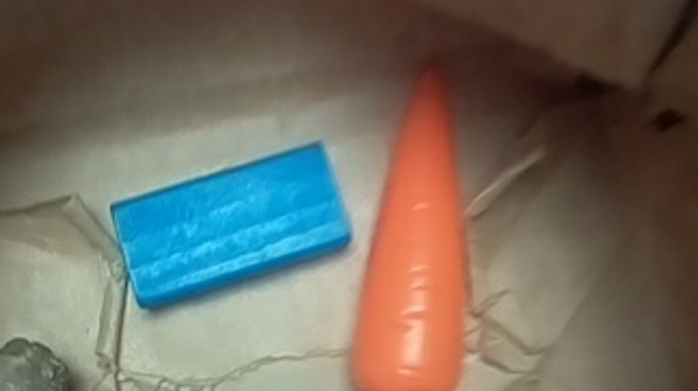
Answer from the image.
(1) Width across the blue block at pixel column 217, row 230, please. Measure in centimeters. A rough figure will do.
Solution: 3cm
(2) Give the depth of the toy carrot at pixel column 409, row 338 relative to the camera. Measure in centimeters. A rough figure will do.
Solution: 18cm
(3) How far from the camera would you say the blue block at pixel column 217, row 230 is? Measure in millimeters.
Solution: 195mm
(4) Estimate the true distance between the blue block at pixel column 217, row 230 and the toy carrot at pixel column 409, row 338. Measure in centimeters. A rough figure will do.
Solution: 6cm
